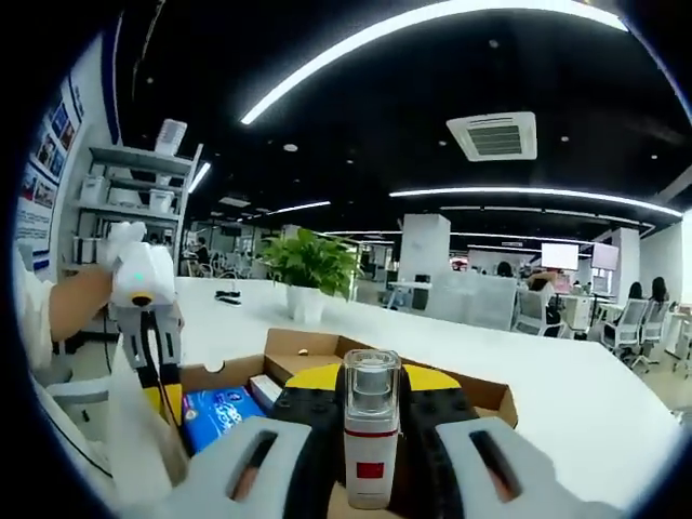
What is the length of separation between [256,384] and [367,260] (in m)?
5.038

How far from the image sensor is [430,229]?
201.28 inches

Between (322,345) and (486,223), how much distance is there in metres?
5.482

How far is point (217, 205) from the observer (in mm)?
4737

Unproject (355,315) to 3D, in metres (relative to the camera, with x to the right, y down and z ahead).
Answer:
(-0.044, 0.236, 1.018)

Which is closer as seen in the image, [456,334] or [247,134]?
[456,334]

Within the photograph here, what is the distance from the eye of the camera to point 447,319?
41.67 inches

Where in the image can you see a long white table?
(562, 389)

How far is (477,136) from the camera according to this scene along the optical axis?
1936 mm

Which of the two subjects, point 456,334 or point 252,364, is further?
point 456,334

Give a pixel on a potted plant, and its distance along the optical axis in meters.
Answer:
(308, 265), 0.752 meters

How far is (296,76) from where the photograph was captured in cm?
144.0

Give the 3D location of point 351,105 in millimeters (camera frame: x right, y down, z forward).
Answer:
(-139, -1703, 2030)

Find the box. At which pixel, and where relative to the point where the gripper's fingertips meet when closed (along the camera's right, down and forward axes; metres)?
(314, 351), offset (-0.094, 0.090, 0.220)

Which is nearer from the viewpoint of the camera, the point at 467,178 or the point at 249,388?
the point at 249,388

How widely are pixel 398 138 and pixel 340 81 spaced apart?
3.645ft

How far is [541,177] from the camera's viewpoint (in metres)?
2.385

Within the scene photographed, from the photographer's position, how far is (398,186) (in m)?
3.930

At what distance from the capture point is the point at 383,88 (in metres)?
1.712

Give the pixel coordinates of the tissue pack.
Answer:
(216, 414)

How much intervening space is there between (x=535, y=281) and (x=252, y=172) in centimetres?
477.9
